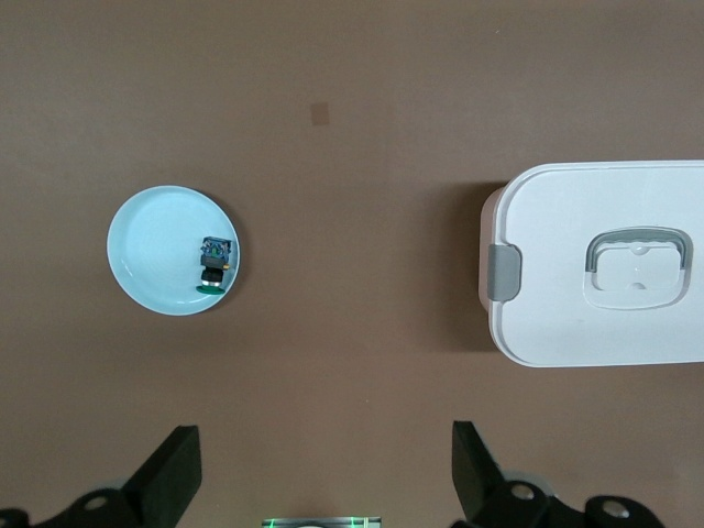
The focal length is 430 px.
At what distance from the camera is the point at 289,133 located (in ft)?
1.930

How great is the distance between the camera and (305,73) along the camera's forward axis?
574mm

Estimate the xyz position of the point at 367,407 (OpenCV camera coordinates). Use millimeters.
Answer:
(20, 218, 669)

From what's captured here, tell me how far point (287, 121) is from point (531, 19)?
1.178ft

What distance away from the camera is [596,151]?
0.608m

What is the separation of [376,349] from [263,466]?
268 mm

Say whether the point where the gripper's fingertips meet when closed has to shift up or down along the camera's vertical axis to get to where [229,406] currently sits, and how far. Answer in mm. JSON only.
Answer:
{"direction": "down", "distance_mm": 151}

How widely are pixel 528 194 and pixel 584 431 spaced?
0.454 metres

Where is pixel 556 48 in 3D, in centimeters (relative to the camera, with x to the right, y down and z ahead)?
(27.6, -30.2, 58.1)

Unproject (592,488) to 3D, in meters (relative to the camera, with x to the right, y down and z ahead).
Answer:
(0.398, 0.370, 0.710)

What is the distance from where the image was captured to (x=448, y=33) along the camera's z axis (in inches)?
22.52

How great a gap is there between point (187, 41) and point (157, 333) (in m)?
0.413

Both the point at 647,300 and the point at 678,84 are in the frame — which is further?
the point at 678,84

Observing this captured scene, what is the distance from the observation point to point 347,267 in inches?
24.66

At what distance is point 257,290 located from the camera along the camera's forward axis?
0.628 meters

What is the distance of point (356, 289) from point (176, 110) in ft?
1.157

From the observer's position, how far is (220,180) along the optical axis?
0.597 metres

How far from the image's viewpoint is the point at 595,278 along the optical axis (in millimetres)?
486

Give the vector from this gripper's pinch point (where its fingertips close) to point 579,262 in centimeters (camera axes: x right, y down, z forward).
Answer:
(26.4, -7.0, 31.7)

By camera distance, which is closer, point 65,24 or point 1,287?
point 65,24

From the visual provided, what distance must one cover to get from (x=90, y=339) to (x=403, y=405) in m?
0.485

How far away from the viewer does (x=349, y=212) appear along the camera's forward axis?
2.007 ft

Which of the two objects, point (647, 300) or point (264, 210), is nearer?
point (647, 300)

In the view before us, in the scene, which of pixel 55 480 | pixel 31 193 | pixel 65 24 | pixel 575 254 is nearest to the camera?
pixel 575 254

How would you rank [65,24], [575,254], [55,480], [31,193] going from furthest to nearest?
[55,480] → [31,193] → [65,24] → [575,254]

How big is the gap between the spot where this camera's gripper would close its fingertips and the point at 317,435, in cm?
55.1

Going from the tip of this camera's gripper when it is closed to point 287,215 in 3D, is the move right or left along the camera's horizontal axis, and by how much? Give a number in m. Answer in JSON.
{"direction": "left", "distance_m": 0.086}
